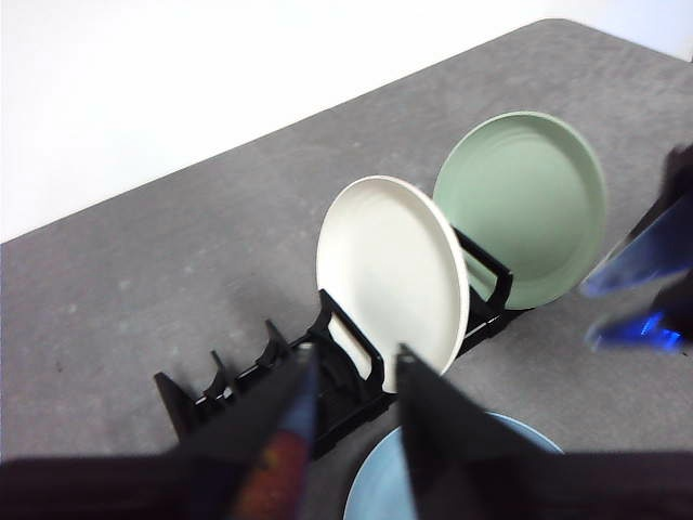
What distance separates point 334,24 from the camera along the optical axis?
780 mm

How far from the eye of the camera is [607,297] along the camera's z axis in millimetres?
540

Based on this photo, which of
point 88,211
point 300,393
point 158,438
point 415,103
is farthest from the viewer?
point 415,103

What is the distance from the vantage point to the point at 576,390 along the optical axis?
1.545 feet

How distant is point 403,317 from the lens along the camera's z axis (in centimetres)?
45.3

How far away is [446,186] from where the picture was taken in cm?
54.9

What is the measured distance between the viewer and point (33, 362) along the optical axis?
0.56m

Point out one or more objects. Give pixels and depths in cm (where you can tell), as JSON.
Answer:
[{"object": "plate", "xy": [374, 503], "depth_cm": 40.8}, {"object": "rack", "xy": [249, 378]}, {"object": "apple", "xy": [272, 483], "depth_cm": 8.8}]

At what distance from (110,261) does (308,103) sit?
406mm

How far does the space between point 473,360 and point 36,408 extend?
1.500ft

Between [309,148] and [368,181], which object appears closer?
[368,181]

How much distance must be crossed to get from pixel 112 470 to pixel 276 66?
78.9 centimetres

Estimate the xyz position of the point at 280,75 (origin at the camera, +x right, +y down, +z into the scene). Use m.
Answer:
(-0.117, -0.294, 0.781)

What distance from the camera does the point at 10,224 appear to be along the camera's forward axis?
2.275ft

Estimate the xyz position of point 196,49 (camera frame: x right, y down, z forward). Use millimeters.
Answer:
(-219, -294, 686)

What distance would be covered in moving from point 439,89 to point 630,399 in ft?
2.01

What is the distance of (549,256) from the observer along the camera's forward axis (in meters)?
0.49

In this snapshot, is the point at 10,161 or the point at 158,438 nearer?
the point at 158,438
